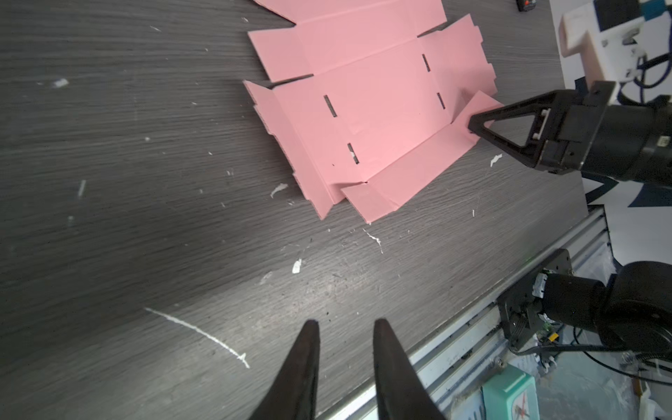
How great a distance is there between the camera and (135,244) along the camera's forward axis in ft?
0.47

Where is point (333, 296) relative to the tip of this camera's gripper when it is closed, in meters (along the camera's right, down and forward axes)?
(-0.008, 0.026, 0.109)

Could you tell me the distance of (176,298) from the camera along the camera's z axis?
0.15 metres

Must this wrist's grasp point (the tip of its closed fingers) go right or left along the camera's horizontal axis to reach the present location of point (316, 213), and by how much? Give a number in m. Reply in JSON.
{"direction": "left", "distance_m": 0.022}

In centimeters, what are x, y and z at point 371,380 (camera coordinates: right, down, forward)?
(2.7, 15.4, 21.5)

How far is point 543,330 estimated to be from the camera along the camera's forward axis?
34.1cm

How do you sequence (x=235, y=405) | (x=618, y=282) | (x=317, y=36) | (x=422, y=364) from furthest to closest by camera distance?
(x=618, y=282), (x=422, y=364), (x=317, y=36), (x=235, y=405)

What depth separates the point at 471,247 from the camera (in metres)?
0.30

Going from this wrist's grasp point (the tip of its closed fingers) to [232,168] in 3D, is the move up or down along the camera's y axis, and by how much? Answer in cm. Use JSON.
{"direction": "up", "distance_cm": 7.4}

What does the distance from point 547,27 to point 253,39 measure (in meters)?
0.57

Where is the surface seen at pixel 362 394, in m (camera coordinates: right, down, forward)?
(0.017, 0.160, 0.209)

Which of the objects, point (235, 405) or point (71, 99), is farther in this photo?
point (235, 405)

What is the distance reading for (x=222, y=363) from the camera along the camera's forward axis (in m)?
0.16

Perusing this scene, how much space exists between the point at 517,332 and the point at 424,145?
266 millimetres

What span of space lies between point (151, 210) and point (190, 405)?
0.12 meters

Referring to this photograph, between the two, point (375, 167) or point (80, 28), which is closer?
point (80, 28)

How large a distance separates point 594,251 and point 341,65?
0.59 m

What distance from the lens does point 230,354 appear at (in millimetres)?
164

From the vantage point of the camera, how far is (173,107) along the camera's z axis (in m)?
0.16

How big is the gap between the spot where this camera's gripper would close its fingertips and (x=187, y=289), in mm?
119

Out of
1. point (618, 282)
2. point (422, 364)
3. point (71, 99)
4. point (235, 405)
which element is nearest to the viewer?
point (71, 99)

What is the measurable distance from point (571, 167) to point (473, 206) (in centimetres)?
11.0

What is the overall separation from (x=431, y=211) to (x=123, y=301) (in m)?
0.27

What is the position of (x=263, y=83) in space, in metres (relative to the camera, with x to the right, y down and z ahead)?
(-0.063, -0.088, 0.187)

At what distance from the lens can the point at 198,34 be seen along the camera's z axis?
169 mm

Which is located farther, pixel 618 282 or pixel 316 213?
pixel 618 282

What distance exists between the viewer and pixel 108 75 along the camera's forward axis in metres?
0.14
